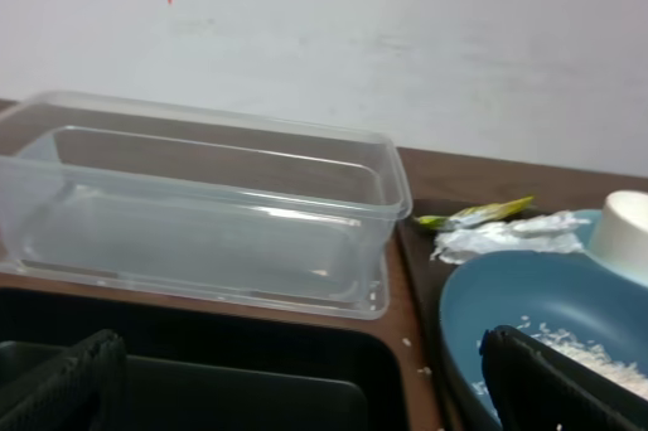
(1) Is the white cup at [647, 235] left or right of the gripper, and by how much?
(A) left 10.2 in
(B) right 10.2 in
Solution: (B) right 10.2 in
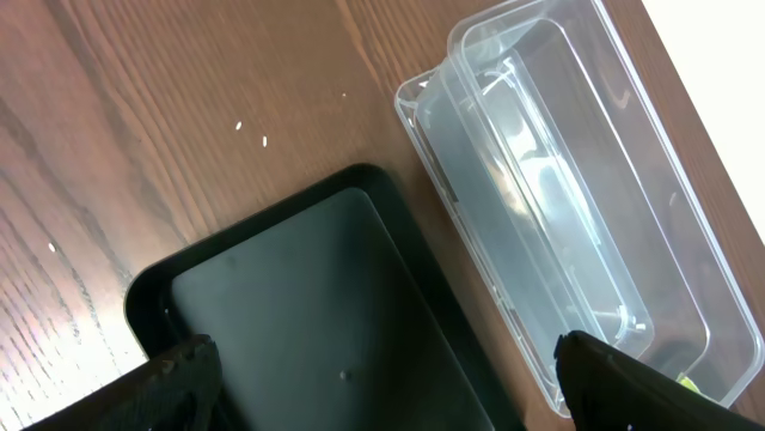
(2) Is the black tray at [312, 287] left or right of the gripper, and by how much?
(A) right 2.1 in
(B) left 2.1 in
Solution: (B) left 2.1 in
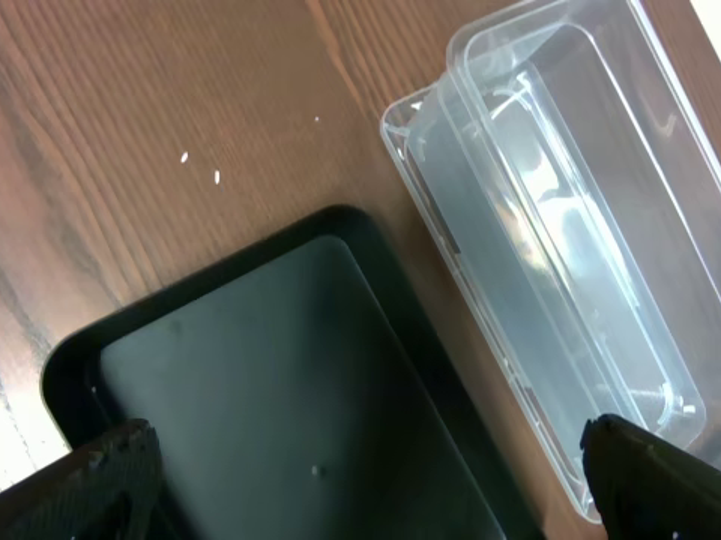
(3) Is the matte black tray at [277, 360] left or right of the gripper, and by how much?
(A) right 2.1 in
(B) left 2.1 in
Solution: (B) left 2.1 in
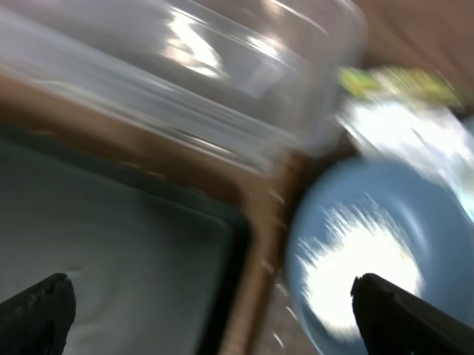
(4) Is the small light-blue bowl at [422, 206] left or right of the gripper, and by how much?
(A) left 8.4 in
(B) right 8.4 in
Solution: (B) right 8.4 in
